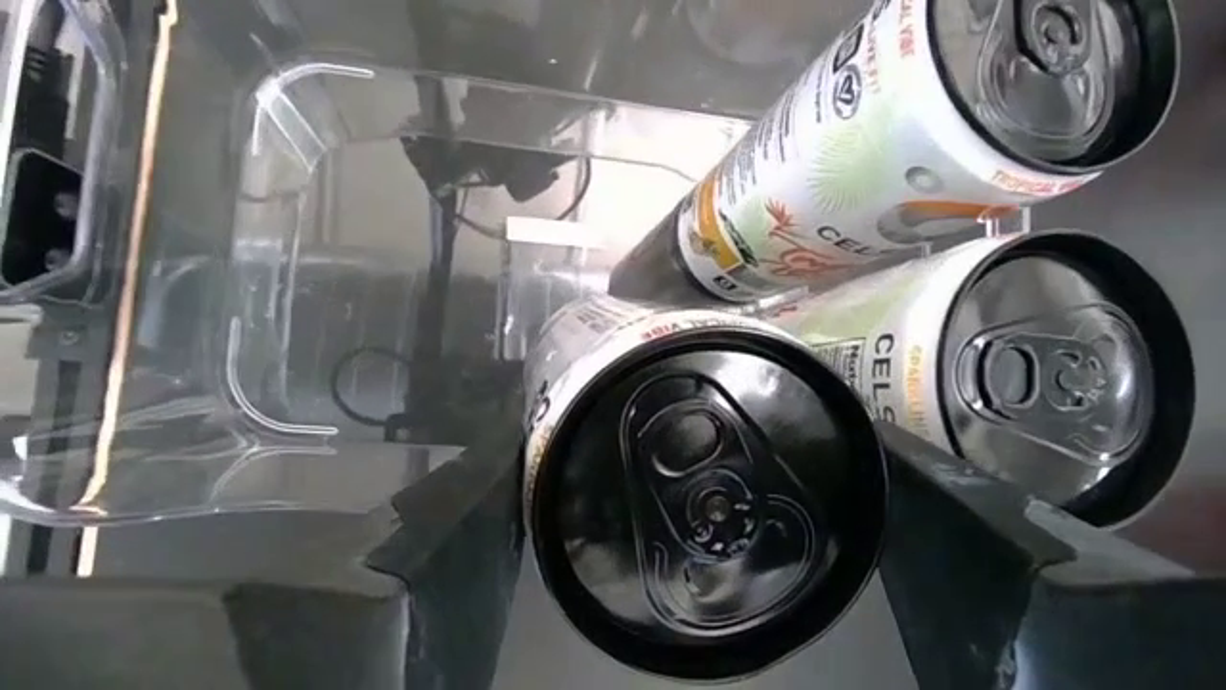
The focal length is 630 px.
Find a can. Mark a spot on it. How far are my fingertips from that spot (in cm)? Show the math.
Where the fingertips would meet: pixel (684, 457), depth ≈ 10.9 cm
Can: pixel (703, 459), depth ≈ 8.8 cm
Forward = object depth - fingertip depth = 8.8 - 10.9 = -2.1 cm
Right of the fingertips ≈ 0.1 cm
Down from the fingertips ≈ -0.3 cm
Straight-line distance = √(forward² + right² + down²) = √((-2.1)² + 0.1² + (-0.3)²) = 2.1 cm
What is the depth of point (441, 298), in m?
0.245
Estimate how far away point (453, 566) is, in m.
0.071
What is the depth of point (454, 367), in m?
0.244
